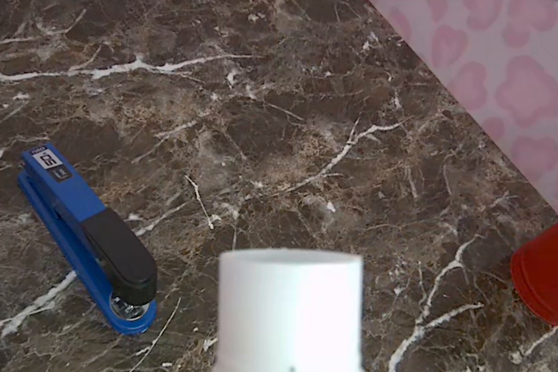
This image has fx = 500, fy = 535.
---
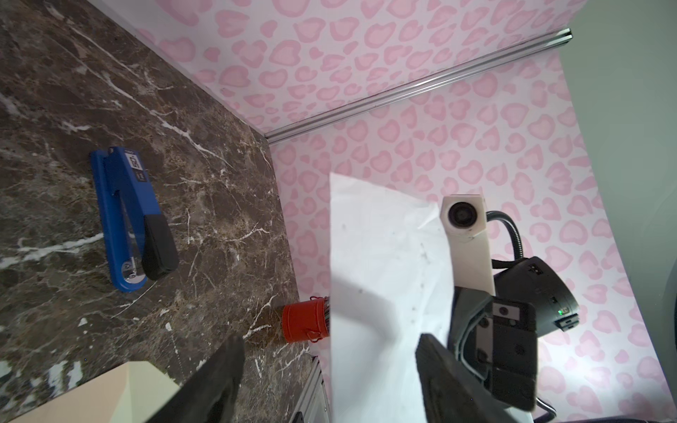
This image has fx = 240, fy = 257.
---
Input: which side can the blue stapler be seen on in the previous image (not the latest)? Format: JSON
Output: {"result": "left"}
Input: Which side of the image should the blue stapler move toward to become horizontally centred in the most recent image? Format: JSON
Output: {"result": "right"}
